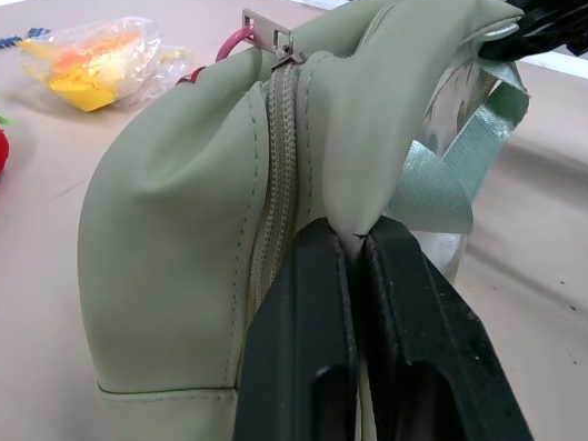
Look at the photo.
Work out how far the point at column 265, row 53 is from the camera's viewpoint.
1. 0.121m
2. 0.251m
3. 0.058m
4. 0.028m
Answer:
1.
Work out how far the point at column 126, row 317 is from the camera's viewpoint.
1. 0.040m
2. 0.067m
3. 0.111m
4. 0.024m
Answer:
3.
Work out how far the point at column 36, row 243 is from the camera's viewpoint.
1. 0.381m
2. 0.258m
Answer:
2.
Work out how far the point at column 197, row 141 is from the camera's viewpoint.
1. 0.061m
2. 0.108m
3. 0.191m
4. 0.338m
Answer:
2.
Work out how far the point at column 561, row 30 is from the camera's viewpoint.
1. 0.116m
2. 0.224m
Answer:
2.
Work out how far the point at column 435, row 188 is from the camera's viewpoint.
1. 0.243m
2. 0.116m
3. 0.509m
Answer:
2.
